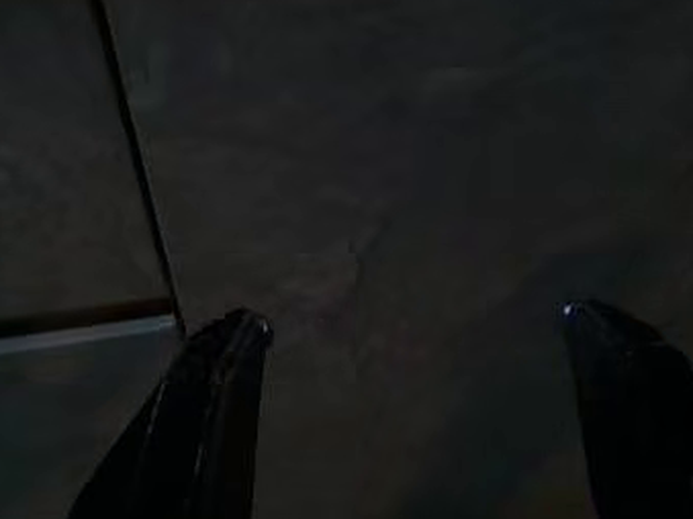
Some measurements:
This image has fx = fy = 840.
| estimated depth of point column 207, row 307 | 30 centimetres |
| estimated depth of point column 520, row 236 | 30 centimetres |
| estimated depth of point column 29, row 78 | 23 centimetres |
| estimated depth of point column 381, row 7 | 22 centimetres |
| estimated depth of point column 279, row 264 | 29 centimetres |
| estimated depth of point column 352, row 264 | 30 centimetres |
